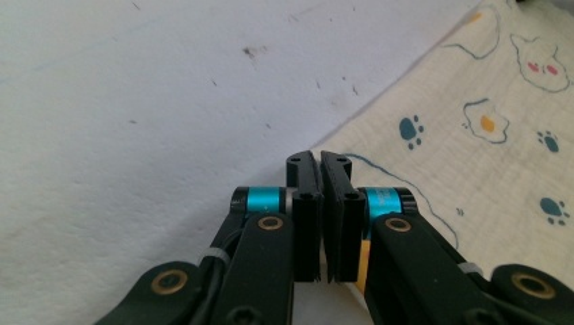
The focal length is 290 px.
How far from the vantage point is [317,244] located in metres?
0.08

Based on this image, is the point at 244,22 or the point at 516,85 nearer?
the point at 244,22

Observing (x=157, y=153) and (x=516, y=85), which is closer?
(x=157, y=153)

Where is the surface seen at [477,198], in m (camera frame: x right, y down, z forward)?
(0.096, 0.018, 0.148)

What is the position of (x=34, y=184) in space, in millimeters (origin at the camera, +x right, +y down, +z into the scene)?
(-85, 7, 98)

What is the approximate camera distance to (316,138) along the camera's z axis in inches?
5.38

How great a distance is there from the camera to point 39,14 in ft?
0.41

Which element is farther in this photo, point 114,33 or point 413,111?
point 413,111

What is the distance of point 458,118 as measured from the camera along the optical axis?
0.17 meters

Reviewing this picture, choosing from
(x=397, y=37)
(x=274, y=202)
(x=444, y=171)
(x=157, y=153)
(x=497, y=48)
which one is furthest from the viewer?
(x=497, y=48)

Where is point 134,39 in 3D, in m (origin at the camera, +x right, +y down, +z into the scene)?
(-0.070, -0.056, 0.133)

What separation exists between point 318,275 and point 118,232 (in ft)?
0.22

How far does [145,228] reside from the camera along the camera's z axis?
0.332 ft

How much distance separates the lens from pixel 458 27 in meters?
0.21

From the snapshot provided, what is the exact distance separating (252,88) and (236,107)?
14 mm

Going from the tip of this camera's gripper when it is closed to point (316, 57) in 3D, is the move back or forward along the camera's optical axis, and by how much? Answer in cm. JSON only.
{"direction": "forward", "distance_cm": 4.6}

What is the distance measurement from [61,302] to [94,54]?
0.10m

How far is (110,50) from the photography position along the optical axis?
0.13 meters

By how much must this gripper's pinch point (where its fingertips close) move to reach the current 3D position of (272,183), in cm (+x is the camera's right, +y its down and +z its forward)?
(-1.6, 0.1, 0.7)

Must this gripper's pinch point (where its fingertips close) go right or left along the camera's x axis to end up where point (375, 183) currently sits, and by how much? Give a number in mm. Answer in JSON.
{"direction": "right", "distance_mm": 28}

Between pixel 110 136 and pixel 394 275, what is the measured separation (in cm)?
10.9

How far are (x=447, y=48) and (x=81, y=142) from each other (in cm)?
21.7

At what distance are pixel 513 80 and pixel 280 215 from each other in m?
0.22

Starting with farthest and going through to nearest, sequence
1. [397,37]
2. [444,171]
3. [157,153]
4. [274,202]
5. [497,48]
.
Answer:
[497,48], [397,37], [444,171], [157,153], [274,202]

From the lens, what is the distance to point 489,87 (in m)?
0.19

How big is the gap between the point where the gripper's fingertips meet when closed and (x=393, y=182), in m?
0.05

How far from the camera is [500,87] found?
195mm
